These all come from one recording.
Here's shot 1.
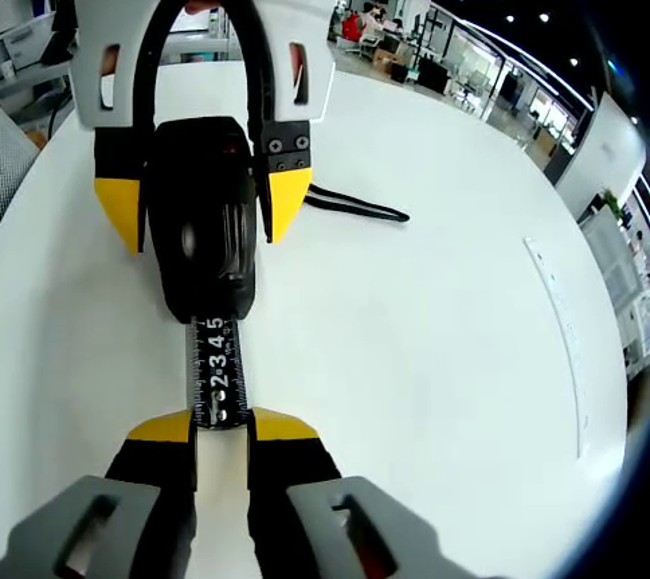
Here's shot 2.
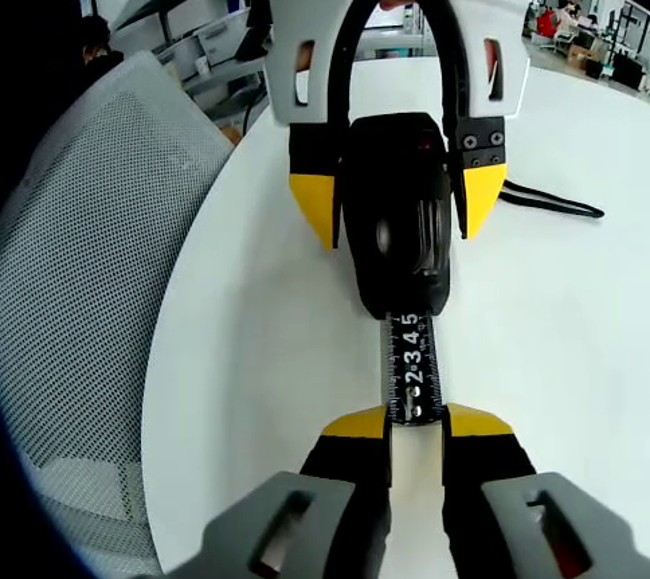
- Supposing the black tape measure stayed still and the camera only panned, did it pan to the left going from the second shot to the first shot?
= no
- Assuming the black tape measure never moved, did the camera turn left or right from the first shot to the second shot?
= left
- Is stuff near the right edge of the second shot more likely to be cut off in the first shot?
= no
